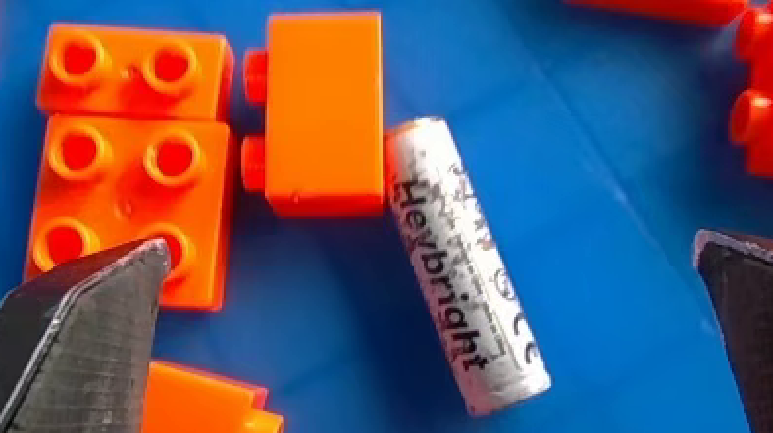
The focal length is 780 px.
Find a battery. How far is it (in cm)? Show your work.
Location: (471, 300)
Opposite edges: (402, 126), (512, 403)
Size in the image = √((512 - 402)² + (403 - 126)²) = 298 px
Real size ≈ 4.5 cm
Distance from the camera = focal length × real size / size in the image = 780 × 4.5 / 298 = 11.8 cm
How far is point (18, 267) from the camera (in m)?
0.13
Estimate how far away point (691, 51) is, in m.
0.14
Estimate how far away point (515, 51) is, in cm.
13.8
